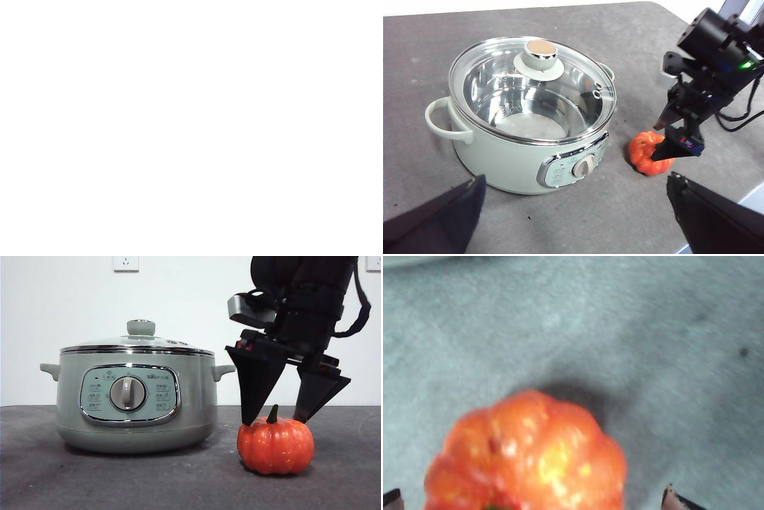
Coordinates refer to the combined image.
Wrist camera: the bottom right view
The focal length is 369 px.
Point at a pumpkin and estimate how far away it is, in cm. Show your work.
Position in the image: (526, 494)
Opposite edges: (425, 495), (622, 502)
Span in pixels = √((622 − 425)² + (502 − 495)²) = 197 px
Physical span ≈ 7.4 cm
Distance = focal length × physical span / span in pixels = 369 × 7.4 / 197 = 13.9 cm
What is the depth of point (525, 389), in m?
0.179
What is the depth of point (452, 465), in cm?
13.8
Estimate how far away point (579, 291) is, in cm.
17.2
